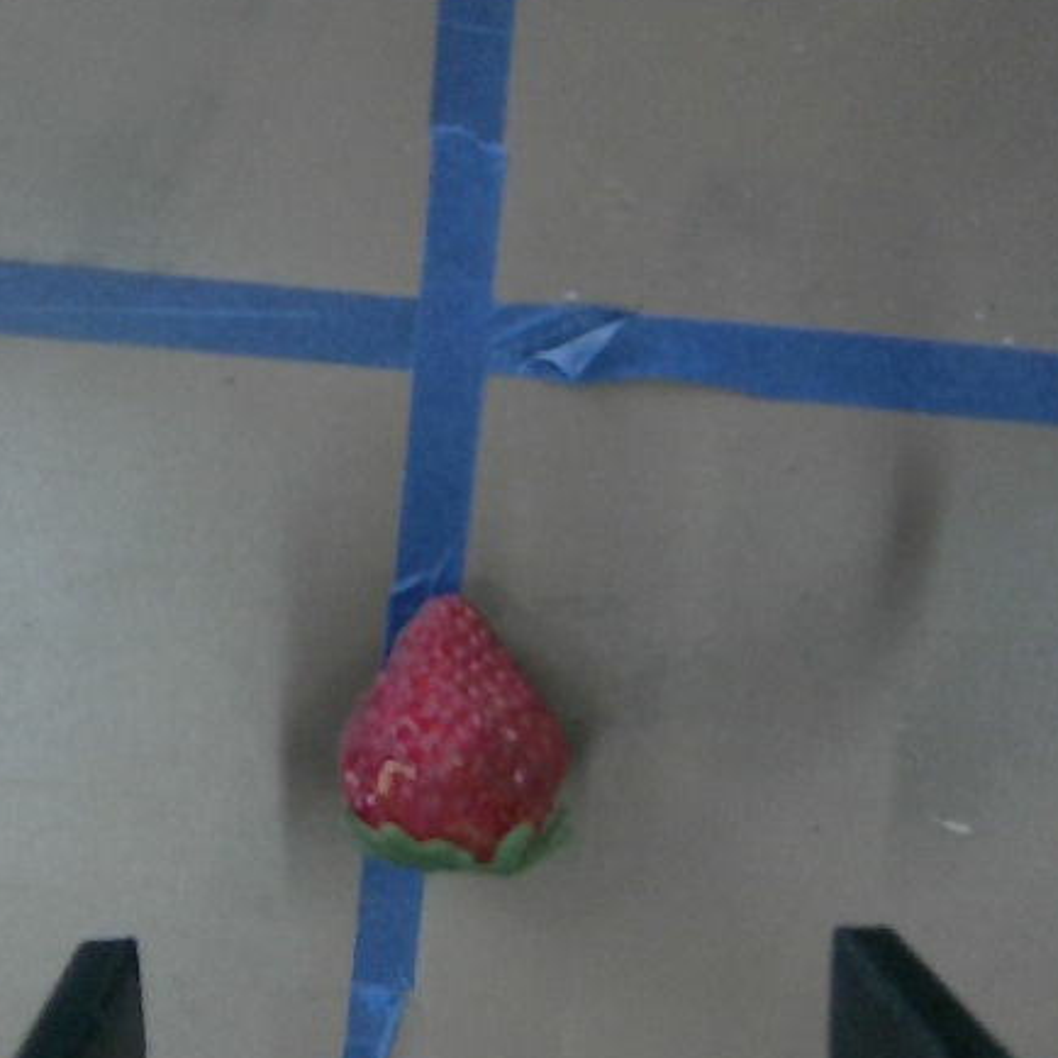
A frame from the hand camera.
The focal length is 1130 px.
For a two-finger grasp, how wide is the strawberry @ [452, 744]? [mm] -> The strawberry @ [452, 744]: about 29 mm.
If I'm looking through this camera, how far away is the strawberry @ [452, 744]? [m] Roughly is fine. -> It's about 0.14 m away.
